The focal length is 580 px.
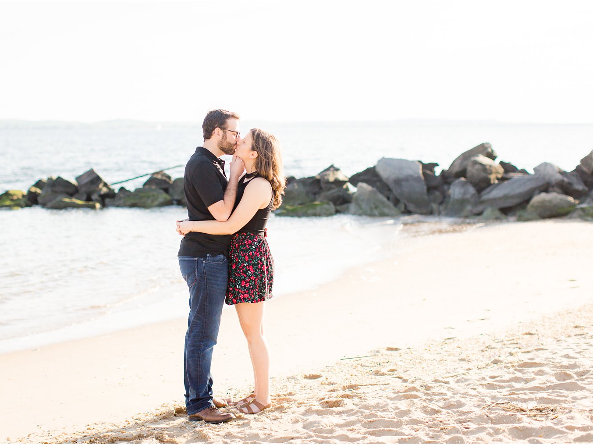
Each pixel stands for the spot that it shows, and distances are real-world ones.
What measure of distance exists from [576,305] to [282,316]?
149 inches

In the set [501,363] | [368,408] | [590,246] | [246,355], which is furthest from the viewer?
[590,246]

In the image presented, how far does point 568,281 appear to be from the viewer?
856cm

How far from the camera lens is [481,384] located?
4722 millimetres

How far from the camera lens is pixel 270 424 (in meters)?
4.33

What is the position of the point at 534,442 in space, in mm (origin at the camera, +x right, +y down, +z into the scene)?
(1499, 1386, 3613)

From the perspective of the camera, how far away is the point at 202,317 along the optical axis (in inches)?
174

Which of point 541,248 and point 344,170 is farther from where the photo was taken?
point 344,170

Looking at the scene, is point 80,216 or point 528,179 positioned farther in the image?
point 80,216

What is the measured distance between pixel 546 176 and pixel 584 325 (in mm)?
12712

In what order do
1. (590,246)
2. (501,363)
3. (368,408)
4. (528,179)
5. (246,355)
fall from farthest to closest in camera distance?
(528,179) > (590,246) > (246,355) > (501,363) > (368,408)

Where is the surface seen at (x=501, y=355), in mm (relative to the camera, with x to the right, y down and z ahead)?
(1949, 1265, 5471)

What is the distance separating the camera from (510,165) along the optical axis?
20.4m

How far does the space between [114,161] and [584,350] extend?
53.2 meters

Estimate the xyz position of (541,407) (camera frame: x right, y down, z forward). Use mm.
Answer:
(1753, 1320, 4104)

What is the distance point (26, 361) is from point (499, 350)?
5.27m

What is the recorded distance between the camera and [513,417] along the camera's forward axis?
13.1 ft

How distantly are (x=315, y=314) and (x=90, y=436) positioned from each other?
407 cm

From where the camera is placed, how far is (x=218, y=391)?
5.44 m

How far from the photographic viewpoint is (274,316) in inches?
316

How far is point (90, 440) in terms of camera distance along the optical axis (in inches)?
171

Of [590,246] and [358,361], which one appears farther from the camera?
[590,246]

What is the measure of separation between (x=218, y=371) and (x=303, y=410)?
5.67 feet
